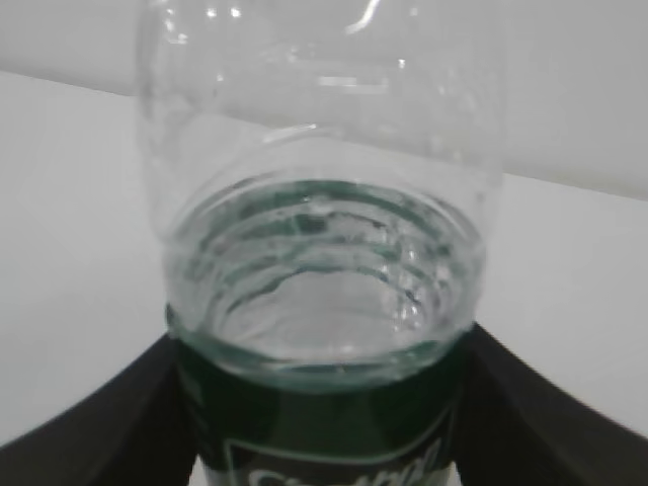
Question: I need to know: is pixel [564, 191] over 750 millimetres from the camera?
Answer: no

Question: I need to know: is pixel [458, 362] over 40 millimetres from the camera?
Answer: yes

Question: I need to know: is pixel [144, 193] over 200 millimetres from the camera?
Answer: yes

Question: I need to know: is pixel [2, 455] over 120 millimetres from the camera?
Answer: no

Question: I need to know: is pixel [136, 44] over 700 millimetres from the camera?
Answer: no

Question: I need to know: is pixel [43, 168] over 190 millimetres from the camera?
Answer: yes

